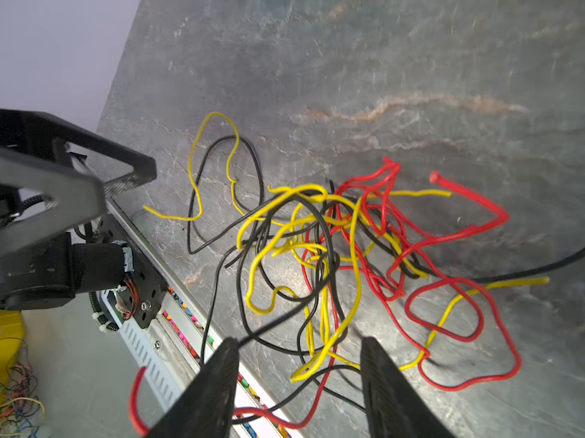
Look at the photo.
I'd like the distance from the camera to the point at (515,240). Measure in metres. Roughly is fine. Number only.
0.16
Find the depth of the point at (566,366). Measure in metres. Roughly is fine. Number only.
0.15
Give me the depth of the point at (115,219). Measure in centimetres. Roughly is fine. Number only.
42
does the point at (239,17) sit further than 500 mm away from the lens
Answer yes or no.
no
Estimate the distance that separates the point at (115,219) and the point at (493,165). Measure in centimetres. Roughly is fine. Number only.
50
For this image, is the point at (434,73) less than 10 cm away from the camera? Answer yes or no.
no
